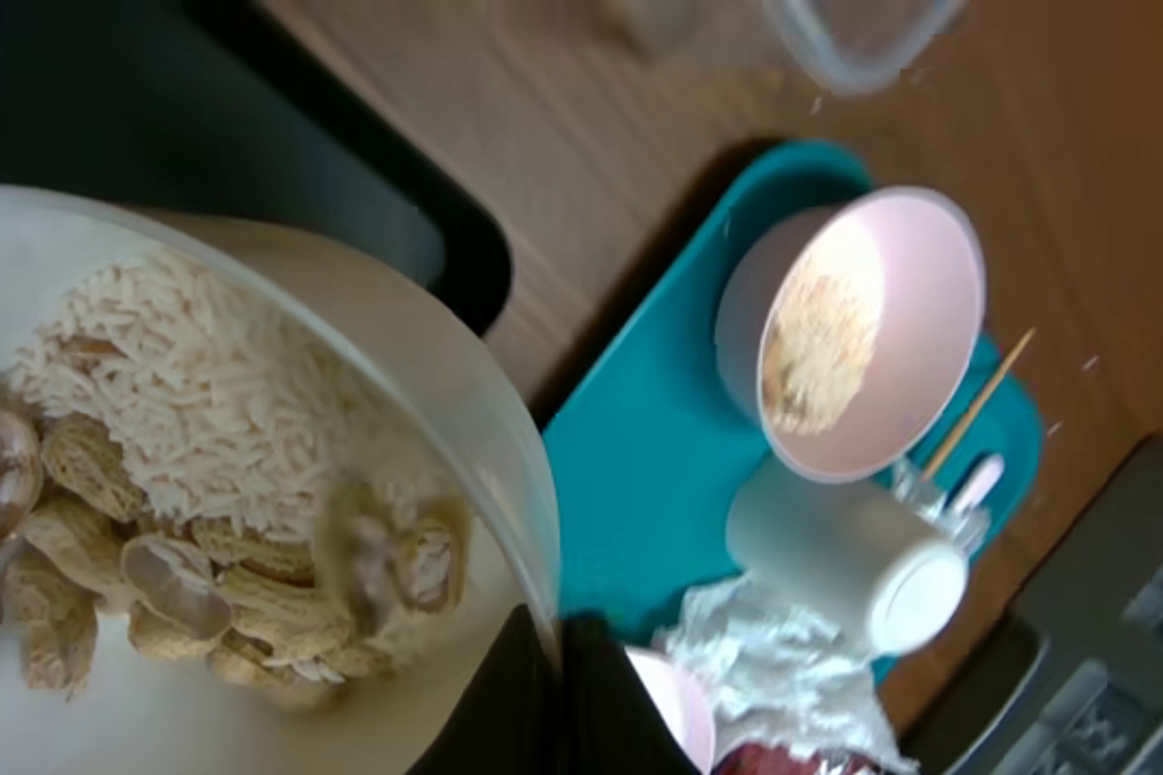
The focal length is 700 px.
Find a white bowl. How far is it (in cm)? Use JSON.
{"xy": [907, 224], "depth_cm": 27.7}
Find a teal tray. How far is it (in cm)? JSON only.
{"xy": [653, 442], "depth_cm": 31.3}
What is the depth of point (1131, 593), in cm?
45.2
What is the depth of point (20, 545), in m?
0.12
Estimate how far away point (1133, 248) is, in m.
0.42
